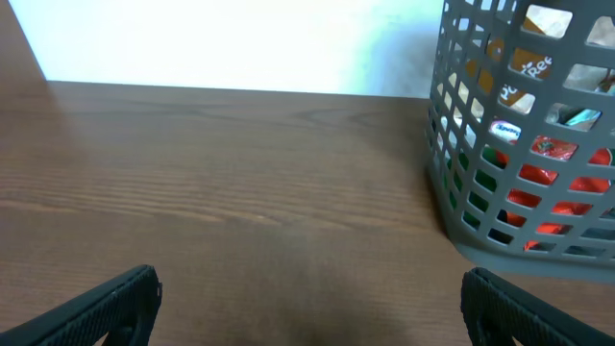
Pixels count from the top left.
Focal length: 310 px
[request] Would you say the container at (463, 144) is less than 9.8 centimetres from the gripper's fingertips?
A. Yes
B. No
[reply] B.
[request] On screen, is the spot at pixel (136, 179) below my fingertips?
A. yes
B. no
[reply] B.
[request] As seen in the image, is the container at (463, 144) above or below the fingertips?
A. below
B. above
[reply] B.
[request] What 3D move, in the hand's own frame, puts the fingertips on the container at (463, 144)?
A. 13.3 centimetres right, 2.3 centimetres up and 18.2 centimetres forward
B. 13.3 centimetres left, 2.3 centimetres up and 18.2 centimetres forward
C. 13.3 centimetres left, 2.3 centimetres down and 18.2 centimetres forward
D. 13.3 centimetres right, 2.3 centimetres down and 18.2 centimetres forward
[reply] D.
